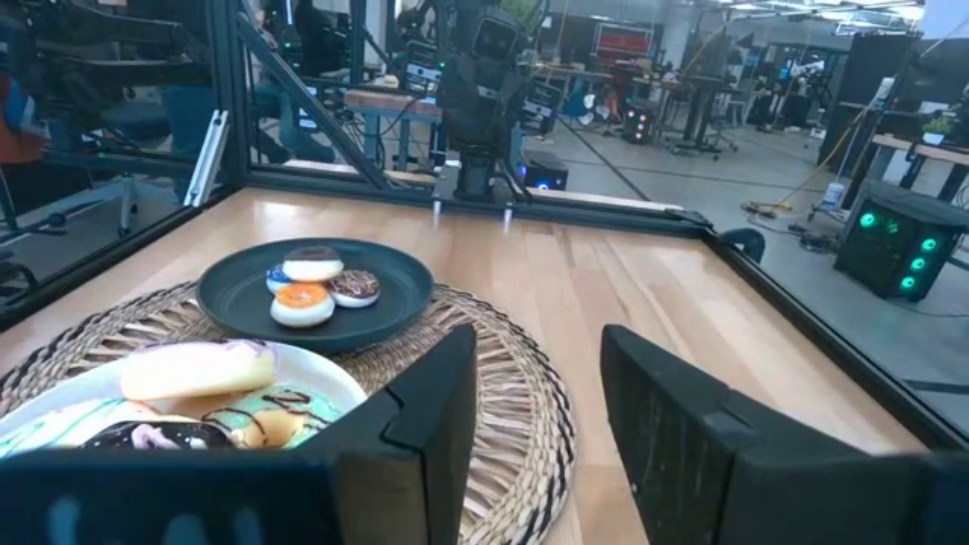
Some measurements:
Does the white plate near x=308, y=370 lie closer than 0.2 m to the tips of the claw? Reply YES or NO. NO
